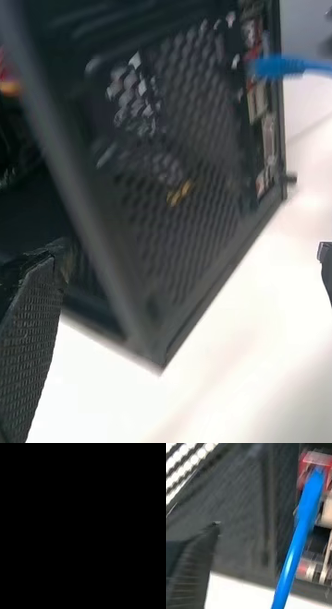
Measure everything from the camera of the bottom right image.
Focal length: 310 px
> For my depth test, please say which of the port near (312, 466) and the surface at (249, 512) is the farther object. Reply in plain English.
The surface at (249, 512) sits farther back.
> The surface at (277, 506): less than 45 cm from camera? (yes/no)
yes
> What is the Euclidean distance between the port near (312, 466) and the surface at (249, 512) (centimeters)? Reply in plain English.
Straight line: 5.5 cm.
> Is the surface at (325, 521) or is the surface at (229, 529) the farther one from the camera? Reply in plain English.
The surface at (229, 529).
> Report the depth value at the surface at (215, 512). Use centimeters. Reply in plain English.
Maybe 20.6 cm.
